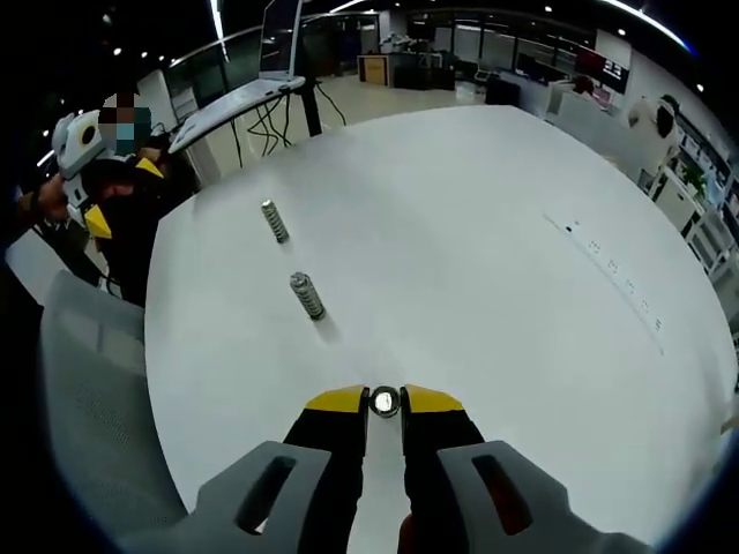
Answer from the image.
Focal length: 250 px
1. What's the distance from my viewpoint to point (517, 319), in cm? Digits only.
20.4
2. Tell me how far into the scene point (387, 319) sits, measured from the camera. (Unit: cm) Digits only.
21.4
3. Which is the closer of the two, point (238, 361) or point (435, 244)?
point (238, 361)
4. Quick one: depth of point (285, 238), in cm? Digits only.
27.5
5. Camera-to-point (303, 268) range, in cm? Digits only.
25.2
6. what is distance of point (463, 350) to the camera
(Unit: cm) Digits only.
19.3
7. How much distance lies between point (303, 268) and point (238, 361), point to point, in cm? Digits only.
11.8
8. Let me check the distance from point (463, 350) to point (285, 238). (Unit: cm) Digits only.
22.9
